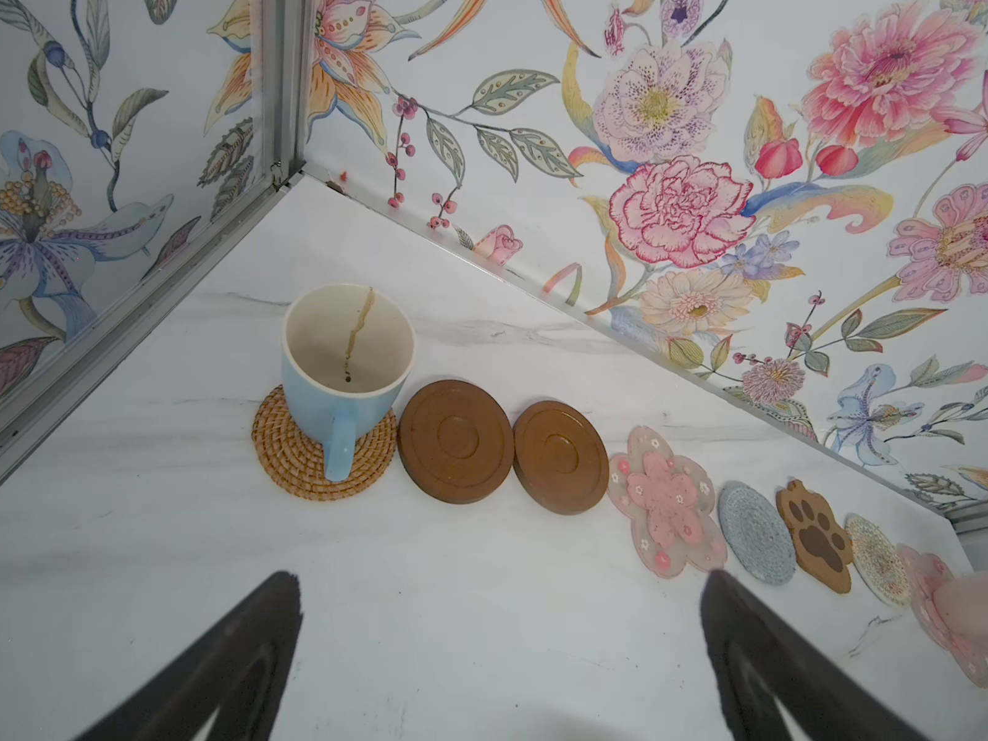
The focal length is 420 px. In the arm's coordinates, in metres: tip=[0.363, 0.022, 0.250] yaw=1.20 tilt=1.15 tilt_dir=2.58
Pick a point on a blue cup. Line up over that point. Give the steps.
Blue cup: at (348, 338)
Where the gripper would land: (348, 665)
Error right in the picture ~ -0.048 m
Error up in the picture ~ 0.193 m
Picture right, in the arm's axes = (cos(yaw), sin(yaw)) = (cos(1.20), sin(1.20)) = (0.362, 0.932)
Picture up, in the arm's axes = (-sin(yaw), cos(yaw)) = (-0.932, 0.362)
Move = error right * picture right + error up * picture up = -0.048 * (0.362, 0.932) + 0.193 * (-0.932, 0.362) = (-0.197, 0.025) m
Target = tip + move = (0.363, 0.022) + (-0.197, 0.025) = (0.166, 0.047) m
Distance to move = sqrt((-0.197)**2 + 0.025**2) = 0.199 m
Lined up before the move (within 0.02 m)? 0.199 >= 0.02, so no
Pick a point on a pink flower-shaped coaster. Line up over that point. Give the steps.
Pink flower-shaped coaster: at (661, 489)
Where the gripper would land: (348, 665)
Error right in the picture ~ 0.301 m
Error up in the picture ~ 0.153 m
Picture right, in the arm's axes = (cos(yaw), sin(yaw)) = (cos(1.20), sin(1.20)) = (0.362, 0.932)
Picture up, in the arm's axes = (-sin(yaw), cos(yaw)) = (-0.932, 0.362)
Move = error right * picture right + error up * picture up = 0.301 * (0.362, 0.932) + 0.153 * (-0.932, 0.362) = (-0.034, 0.336) m
Target = tip + move = (0.363, 0.022) + (-0.034, 0.336) = (0.329, 0.358) m
Distance to move = sqrt((-0.034)**2 + 0.336**2) = 0.338 m
Lined up before the move (within 0.02 m)? 0.338 >= 0.02, so no
